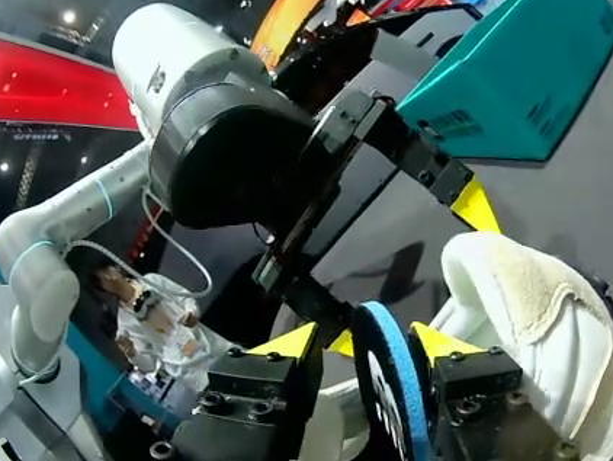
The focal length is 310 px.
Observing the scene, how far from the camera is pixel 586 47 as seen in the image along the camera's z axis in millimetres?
201

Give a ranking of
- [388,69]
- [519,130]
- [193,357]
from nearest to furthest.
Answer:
[519,130] → [193,357] → [388,69]

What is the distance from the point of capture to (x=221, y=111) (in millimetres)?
114

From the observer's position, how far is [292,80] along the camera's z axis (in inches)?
96.74

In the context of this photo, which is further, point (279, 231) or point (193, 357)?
point (193, 357)

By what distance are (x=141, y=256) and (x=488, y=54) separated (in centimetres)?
357.1

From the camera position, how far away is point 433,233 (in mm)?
395

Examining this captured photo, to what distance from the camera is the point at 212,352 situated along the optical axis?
153.9 cm

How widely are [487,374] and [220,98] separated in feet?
0.455

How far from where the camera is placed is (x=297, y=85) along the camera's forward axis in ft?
8.253

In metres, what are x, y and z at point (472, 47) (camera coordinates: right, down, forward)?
(0.352, -0.410, 0.522)

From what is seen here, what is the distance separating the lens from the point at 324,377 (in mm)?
377

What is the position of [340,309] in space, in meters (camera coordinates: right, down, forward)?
(0.019, 0.046, 0.178)

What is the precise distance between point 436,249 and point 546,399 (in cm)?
31.2

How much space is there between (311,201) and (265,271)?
0.180 feet

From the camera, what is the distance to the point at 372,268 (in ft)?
1.681

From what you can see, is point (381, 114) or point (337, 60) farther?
point (337, 60)

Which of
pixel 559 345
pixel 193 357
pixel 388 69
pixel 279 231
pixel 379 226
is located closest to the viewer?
pixel 559 345

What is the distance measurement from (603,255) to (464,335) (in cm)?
12.5

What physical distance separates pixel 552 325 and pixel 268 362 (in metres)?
0.087

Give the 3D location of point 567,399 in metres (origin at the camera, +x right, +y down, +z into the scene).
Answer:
(0.073, 0.053, 0.056)

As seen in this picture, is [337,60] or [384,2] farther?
[384,2]

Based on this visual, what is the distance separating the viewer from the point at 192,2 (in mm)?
4417
